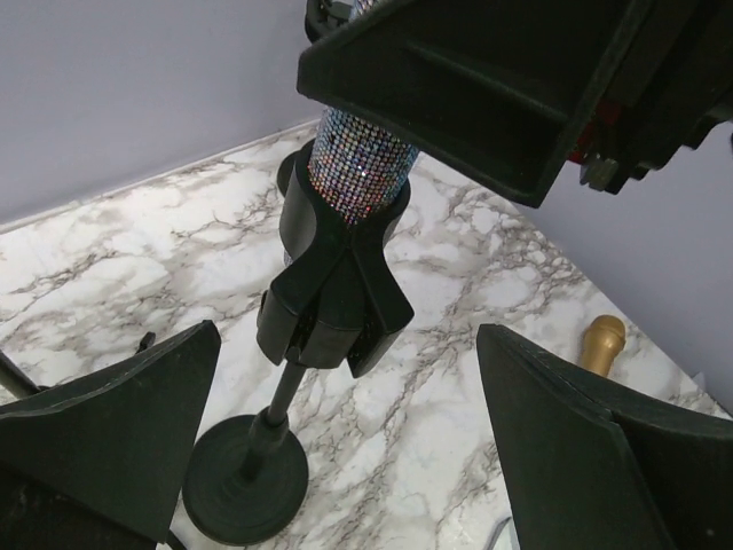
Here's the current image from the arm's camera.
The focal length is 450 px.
the spot at (292, 526) depth: 39.9 cm.
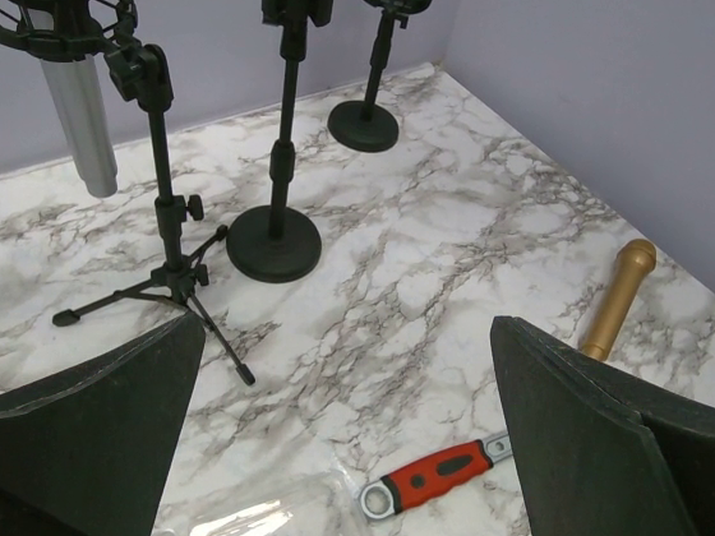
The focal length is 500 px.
the spot at (515, 194) depth: 74.6 cm.
